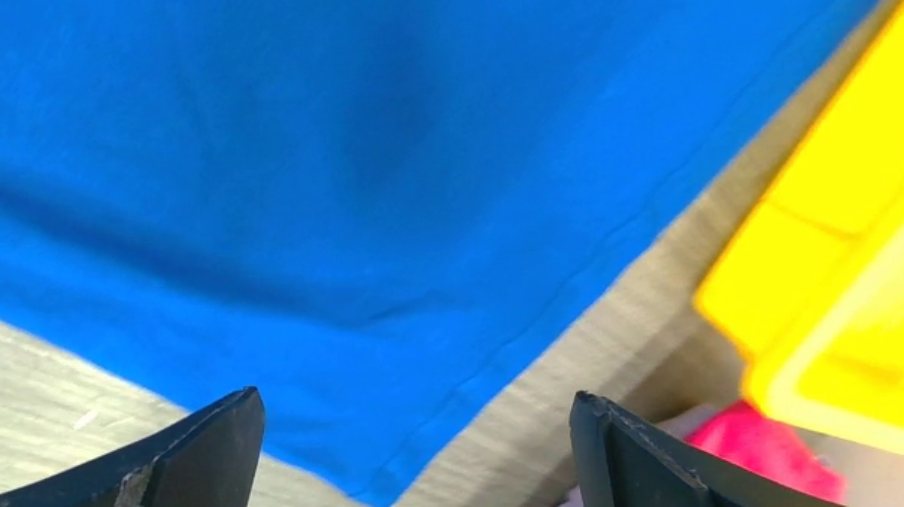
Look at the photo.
[INFO] the yellow bin near (803, 290) side-to-side offset: Right by 131 mm
[INFO] the blue cloth near (345, 196) left-right relation to gripper: Left
[INFO] the yellow bin near (803, 290) distance along gripper axis: 57 mm
